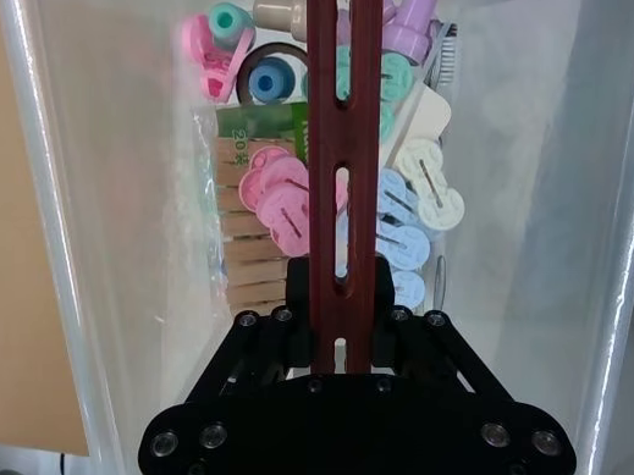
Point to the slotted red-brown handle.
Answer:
[345,76]

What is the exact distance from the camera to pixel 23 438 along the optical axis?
20.36 inches

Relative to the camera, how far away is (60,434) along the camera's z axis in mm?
514

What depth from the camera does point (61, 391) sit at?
50.2 centimetres

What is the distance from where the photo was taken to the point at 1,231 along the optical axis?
45.9 centimetres

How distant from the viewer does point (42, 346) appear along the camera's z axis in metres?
0.490

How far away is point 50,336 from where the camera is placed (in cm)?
48.7

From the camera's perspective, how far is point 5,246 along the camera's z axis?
0.463 meters

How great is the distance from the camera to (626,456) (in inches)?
41.00
